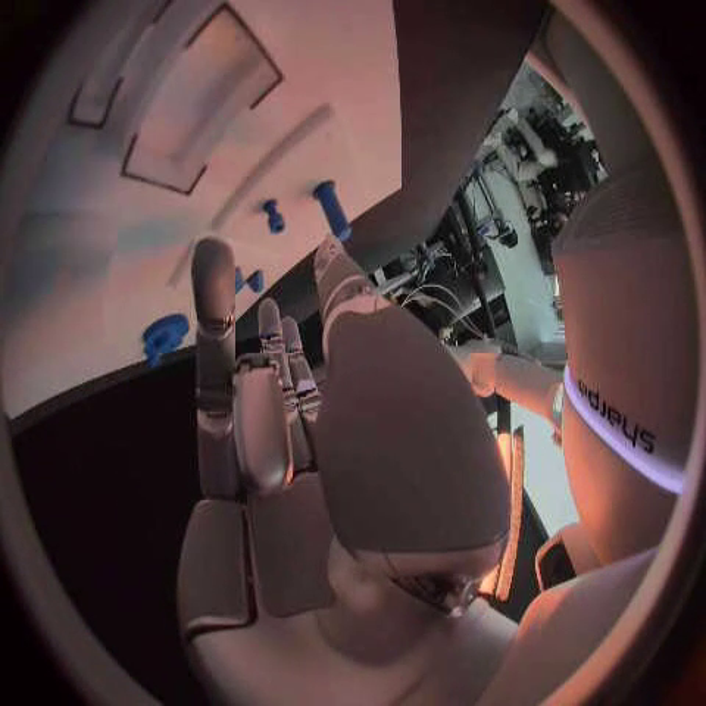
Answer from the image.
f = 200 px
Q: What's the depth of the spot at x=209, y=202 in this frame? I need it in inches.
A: Around 3.9 in.
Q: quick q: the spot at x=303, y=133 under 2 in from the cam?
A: no
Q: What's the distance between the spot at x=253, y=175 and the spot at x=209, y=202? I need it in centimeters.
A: The distance is about 3.4 cm.
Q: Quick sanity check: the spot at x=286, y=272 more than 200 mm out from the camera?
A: yes
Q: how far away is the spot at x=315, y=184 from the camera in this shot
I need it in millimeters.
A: It's about 142 mm away.
